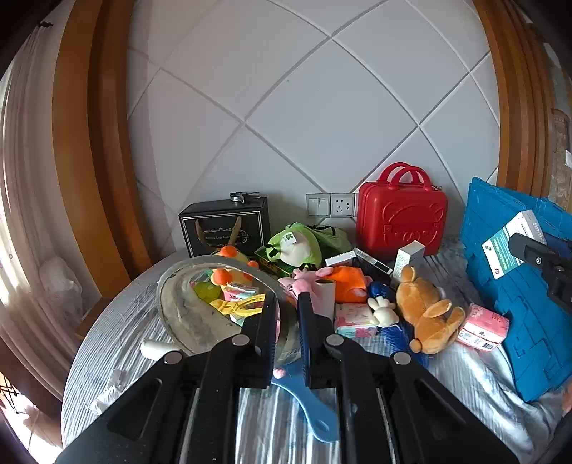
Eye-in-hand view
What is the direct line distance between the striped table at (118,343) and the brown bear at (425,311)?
about 69.1 cm
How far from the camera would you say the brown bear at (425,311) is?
about 33.7 cm
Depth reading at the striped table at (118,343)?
about 38.4 cm
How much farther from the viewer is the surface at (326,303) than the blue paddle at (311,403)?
about 13.3 cm
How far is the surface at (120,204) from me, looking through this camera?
about 61.9 cm
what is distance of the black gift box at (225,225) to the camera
about 64.1 cm
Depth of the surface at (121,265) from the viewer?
about 69.3 cm
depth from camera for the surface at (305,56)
about 49.7 cm
